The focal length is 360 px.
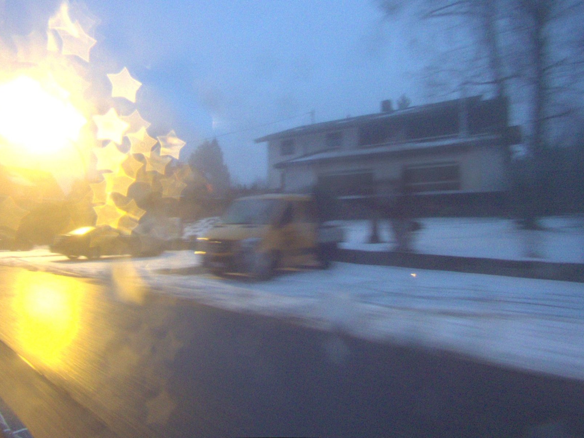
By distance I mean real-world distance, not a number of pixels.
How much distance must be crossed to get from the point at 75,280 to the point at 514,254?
12.0m

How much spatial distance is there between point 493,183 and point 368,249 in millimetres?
11577

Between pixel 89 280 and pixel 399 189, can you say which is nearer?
pixel 89 280

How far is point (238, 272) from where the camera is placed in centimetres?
869

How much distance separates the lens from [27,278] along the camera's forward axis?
10028 mm

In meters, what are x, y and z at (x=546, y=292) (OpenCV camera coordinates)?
(5.32, 1.51, 7.83)

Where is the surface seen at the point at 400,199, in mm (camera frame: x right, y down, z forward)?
(3428, -600, 11625)

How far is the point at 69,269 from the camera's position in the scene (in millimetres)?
11872

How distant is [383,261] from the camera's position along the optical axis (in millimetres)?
12298

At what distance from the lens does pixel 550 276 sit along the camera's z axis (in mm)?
9137

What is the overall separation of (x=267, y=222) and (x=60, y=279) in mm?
6243

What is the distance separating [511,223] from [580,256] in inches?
311

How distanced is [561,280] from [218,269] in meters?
8.18

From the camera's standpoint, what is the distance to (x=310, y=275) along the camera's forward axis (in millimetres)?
10215

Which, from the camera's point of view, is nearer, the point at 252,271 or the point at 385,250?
the point at 252,271

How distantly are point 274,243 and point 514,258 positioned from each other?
628 centimetres

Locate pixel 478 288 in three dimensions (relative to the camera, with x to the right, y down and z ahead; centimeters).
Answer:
(425, 153, 848)

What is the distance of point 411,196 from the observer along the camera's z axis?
38.8ft

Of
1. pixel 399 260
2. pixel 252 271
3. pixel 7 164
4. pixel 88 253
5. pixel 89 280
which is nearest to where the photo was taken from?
pixel 7 164

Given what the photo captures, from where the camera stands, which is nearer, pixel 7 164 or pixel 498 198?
pixel 7 164

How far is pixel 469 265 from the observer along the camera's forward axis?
1045 cm

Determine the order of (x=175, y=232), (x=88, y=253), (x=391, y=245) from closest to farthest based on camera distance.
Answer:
1. (x=391, y=245)
2. (x=88, y=253)
3. (x=175, y=232)

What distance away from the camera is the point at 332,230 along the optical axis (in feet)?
43.4
